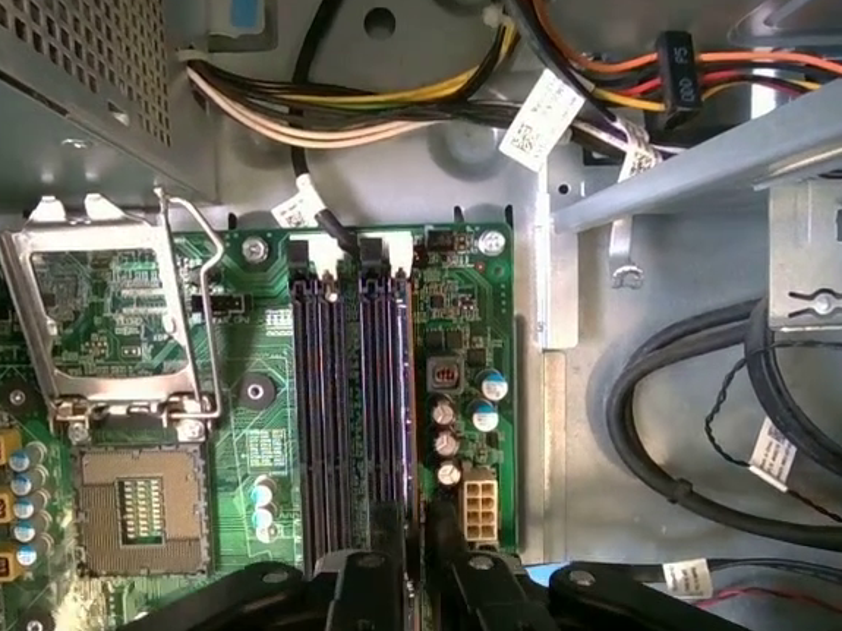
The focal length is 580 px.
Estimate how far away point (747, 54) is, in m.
0.15
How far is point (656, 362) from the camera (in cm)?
18.5
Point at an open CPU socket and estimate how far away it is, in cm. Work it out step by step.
Location: (141, 502)
Opposite edges: (77, 512), (206, 509)
Apparent span = sqrt((206 - 77)^2 + (512 - 509)^2) = 129 px
Physical span ≈ 4.1 cm
Depth = focal length * physical span / apparent span = 580 * 4.1 / 129 = 18.4 cm
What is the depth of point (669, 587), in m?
0.17
